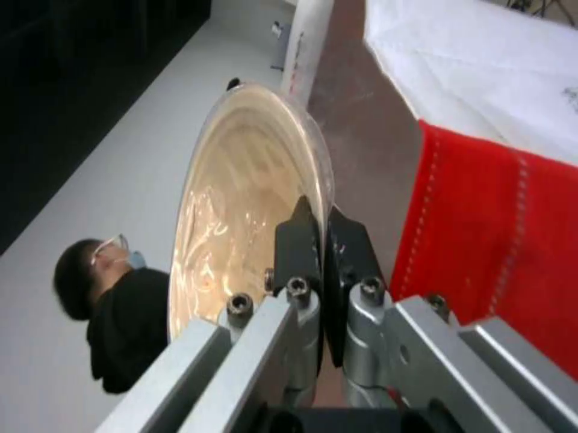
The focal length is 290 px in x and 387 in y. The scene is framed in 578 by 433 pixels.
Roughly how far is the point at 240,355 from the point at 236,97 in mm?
127

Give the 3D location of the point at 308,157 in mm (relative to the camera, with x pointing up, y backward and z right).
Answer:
(21, -133, 9)

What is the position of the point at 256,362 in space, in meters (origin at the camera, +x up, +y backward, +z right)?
(-0.026, -0.070, -0.008)

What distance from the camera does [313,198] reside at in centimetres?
13.0

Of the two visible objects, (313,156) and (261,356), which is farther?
(313,156)

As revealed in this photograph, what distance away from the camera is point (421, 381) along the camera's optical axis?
76 millimetres

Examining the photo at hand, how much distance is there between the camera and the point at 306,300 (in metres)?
0.09

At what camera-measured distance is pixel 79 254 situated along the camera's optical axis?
102.5cm

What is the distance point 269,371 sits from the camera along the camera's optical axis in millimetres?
73

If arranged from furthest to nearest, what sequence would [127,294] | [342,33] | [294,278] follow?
[127,294] > [342,33] > [294,278]

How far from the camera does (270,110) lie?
0.514 ft

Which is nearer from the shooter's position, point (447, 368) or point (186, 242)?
point (447, 368)

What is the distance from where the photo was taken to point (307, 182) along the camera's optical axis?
13.6 centimetres

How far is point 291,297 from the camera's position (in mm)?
93

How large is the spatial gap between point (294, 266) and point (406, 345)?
0.04m

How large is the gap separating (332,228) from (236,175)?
0.291 ft

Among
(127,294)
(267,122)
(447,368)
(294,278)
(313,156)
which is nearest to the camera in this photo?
(447,368)

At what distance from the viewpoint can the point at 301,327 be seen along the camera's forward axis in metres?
0.09

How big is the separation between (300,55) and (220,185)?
122mm

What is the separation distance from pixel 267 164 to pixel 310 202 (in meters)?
0.05

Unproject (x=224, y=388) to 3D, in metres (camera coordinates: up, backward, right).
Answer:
(-0.028, -0.065, -0.014)

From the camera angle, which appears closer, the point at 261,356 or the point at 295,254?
the point at 261,356

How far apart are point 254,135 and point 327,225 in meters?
0.07
